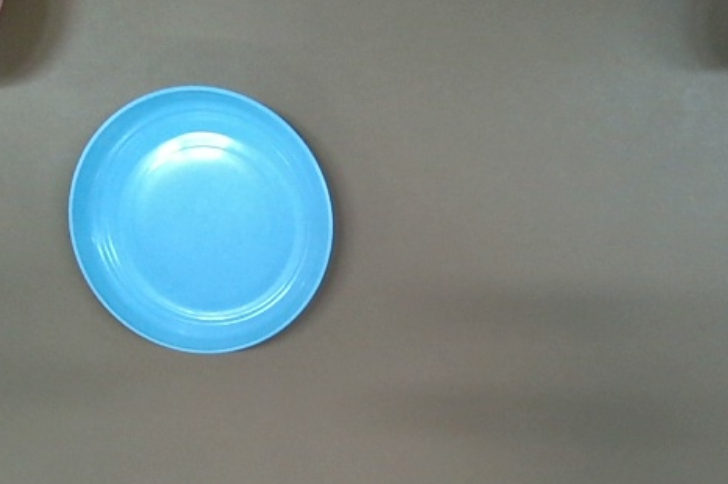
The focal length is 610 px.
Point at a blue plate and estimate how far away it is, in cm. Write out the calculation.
Position in the image: (202, 217)
Opposite edges: (200, 86), (200, 353)
Size in pixels = 353 - 86 = 267 px
True size: about 20.2 cm
Distance = focal length * true size / size in pixels = 610 * 20.2 / 267 = 46.1 cm
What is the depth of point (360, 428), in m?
0.518
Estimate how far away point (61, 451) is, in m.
0.533
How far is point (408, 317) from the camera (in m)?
0.492
